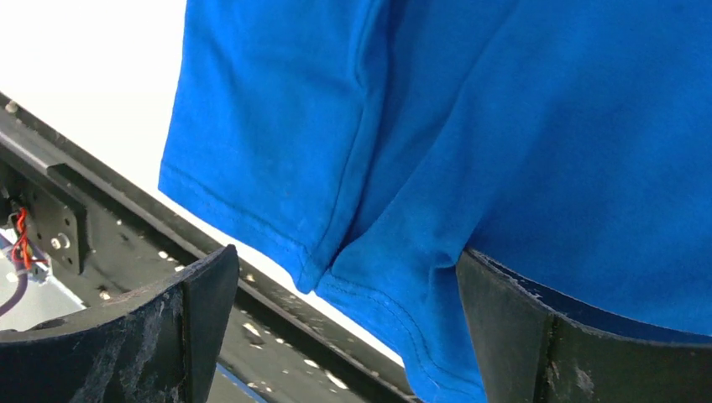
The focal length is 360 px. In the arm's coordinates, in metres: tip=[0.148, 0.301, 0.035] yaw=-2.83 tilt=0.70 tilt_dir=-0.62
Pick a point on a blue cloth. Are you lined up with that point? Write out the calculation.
Blue cloth: at (401, 130)
Spot straight below the gripper: (364, 239)
Error right in the picture ~ 0.013 m
Error up in the picture ~ 0.048 m
Picture right, in the arm's axes = (cos(yaw), sin(yaw)) = (cos(-2.83), sin(-2.83)) = (-0.952, -0.307)
Picture up, in the arm's axes = (-sin(yaw), cos(yaw)) = (0.307, -0.952)
Move = error right * picture right + error up * picture up = 0.013 * (-0.952, -0.307) + 0.048 * (0.307, -0.952) = (0.002, -0.050) m
Goal = tip + move = (0.148, 0.301) + (0.002, -0.050) = (0.150, 0.251) m
Distance to move = sqrt(0.002**2 + (-0.050)**2) = 0.050 m
Lined up (within 0.02 m)? 0.050 >= 0.02, so no
